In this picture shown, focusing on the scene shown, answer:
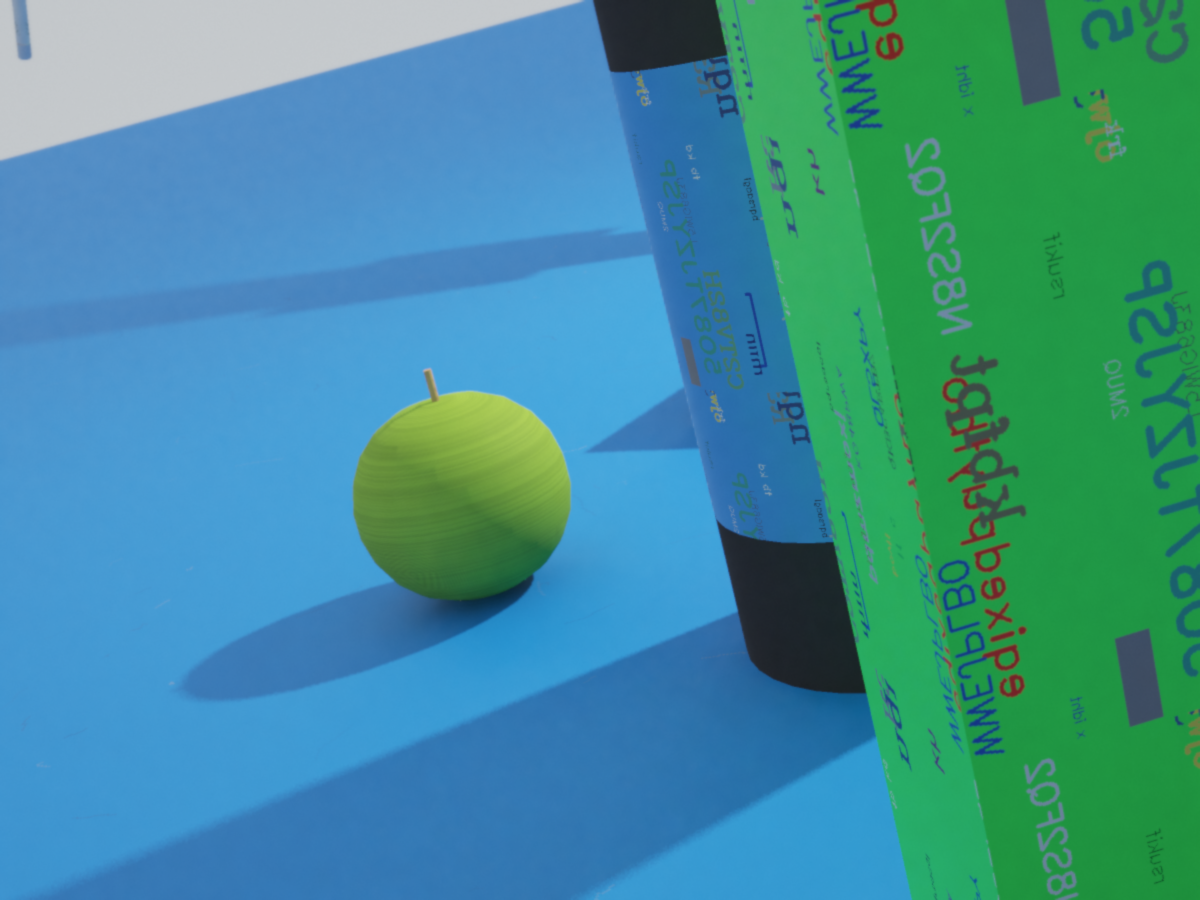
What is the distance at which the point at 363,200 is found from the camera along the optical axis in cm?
167.3

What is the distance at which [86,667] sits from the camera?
0.576 m

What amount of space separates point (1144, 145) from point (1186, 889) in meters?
0.108

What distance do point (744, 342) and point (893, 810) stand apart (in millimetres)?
135

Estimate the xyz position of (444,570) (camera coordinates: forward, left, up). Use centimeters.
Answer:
(52.1, 4.7, -3.6)

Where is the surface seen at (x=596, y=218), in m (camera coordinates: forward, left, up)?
(1.220, 0.002, 0.162)

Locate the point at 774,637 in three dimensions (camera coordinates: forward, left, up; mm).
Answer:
(433, -43, -47)

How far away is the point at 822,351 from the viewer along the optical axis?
10.17 inches

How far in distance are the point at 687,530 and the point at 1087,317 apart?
33.8 centimetres

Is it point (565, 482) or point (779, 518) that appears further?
point (565, 482)

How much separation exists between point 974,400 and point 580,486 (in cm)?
41.0

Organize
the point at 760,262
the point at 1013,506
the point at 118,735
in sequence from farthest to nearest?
the point at 118,735
the point at 760,262
the point at 1013,506

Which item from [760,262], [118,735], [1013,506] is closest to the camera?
[1013,506]

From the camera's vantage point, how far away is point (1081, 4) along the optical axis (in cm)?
21.8

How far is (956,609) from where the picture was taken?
0.771ft

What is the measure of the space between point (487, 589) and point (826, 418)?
277 millimetres

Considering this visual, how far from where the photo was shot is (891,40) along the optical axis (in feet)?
0.704

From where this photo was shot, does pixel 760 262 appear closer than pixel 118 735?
Yes

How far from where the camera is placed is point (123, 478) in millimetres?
819

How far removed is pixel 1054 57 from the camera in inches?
8.61

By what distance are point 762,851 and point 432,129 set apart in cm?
196.9

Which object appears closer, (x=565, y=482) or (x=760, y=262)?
(x=760, y=262)

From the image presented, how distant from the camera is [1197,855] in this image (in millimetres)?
251
